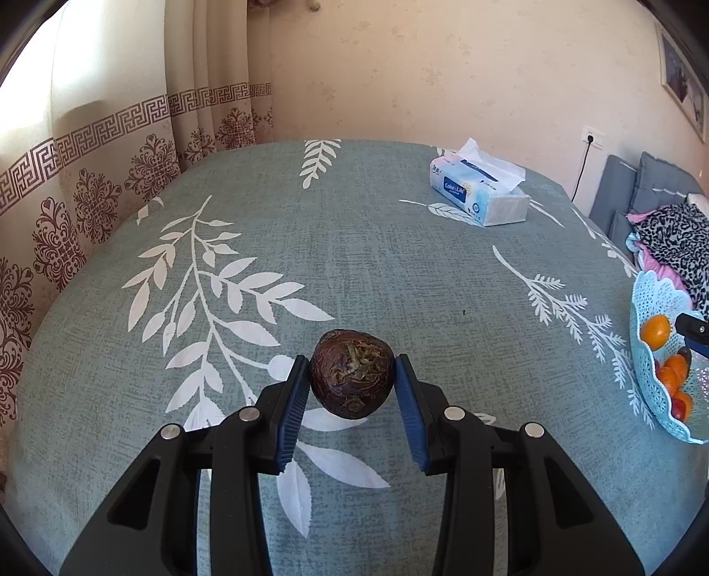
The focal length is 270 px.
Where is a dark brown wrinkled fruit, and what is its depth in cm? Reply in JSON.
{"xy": [351, 373], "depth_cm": 10.5}
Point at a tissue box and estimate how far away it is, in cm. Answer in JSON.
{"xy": [481, 195], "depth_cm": 28.0}
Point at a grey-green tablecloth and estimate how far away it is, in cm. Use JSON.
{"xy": [355, 266], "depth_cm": 23.9}
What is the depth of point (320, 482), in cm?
11.8
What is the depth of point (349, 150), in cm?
41.5
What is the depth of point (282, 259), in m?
0.242
